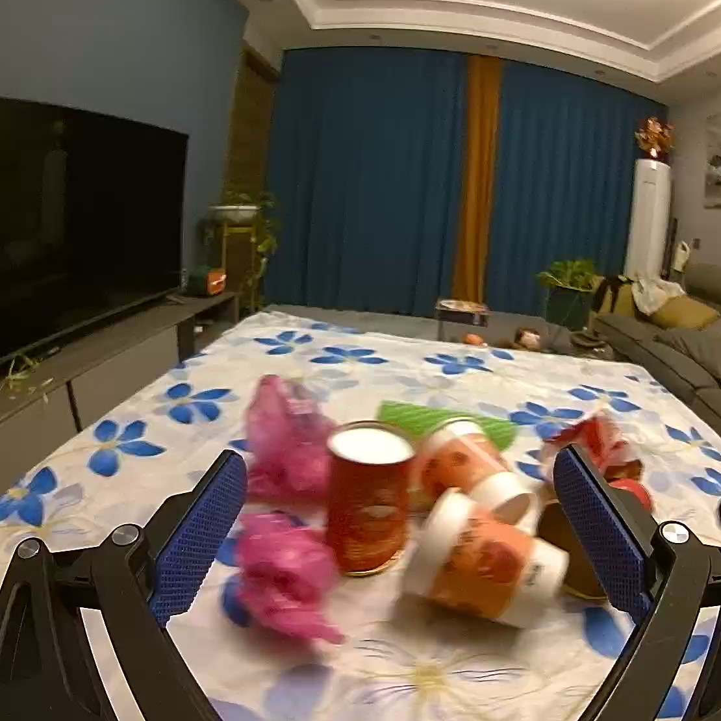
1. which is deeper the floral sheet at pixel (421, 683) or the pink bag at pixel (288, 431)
The pink bag, I'd say.
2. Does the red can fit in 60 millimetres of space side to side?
yes
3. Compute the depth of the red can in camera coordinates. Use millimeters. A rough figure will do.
That's 225 millimetres.
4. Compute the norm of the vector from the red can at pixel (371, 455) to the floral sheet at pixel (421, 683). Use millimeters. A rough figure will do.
Looks like 139 millimetres.
